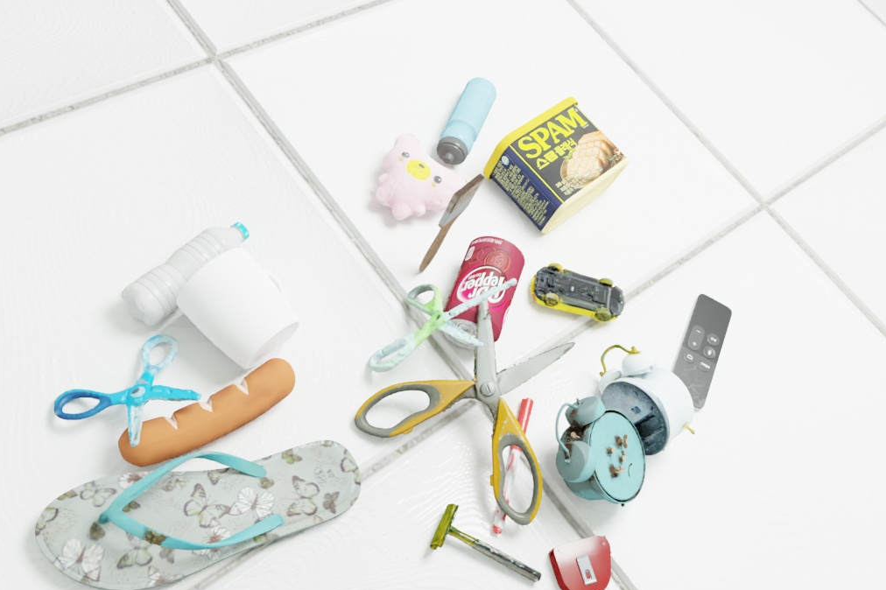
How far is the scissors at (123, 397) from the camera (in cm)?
70.4
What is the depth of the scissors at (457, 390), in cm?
76.3
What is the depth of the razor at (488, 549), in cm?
73.3
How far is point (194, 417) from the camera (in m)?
0.698
